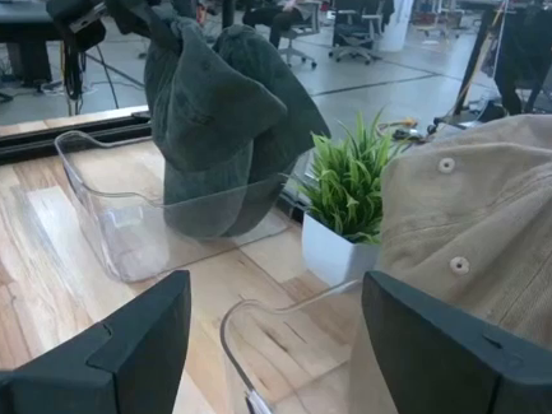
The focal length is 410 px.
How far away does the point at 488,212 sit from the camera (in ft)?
0.718

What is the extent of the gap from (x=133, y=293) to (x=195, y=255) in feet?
0.267

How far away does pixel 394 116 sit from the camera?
12.454 ft

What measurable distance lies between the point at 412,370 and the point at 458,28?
629.9 centimetres

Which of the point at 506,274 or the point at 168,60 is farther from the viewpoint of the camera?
the point at 168,60

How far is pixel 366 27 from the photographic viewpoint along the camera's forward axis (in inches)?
224.10

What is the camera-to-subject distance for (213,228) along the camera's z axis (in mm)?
434

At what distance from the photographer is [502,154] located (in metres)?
0.220

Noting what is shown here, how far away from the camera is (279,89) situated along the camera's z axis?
415 mm

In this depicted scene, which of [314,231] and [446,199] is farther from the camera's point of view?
[314,231]

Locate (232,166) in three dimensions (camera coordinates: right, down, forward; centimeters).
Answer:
(-4.5, -4.1, 42.1)

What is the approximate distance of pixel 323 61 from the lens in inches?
213.79

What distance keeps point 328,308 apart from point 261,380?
10.7 centimetres

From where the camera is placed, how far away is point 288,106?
420 mm

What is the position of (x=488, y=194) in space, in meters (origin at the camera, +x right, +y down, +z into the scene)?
(0.108, -0.006, 0.222)

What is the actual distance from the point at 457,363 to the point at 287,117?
371mm

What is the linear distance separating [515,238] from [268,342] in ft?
0.726

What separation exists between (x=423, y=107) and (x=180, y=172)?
13.245ft

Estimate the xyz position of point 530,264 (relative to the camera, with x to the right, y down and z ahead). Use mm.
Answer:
(115, 26, 198)

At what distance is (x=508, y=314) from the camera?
202 mm

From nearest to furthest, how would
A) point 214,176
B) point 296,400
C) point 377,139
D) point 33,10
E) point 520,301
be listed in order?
point 520,301, point 296,400, point 377,139, point 214,176, point 33,10

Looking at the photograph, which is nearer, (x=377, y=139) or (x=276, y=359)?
(x=276, y=359)

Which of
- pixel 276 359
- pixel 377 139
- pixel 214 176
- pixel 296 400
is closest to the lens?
pixel 296 400
